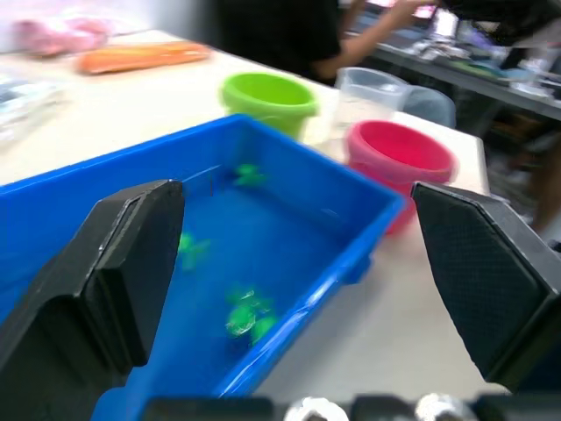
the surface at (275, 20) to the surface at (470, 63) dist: 71.7 centimetres
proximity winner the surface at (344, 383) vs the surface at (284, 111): The surface at (344, 383)
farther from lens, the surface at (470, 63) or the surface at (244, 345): The surface at (470, 63)
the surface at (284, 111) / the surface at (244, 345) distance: 25.3 centimetres
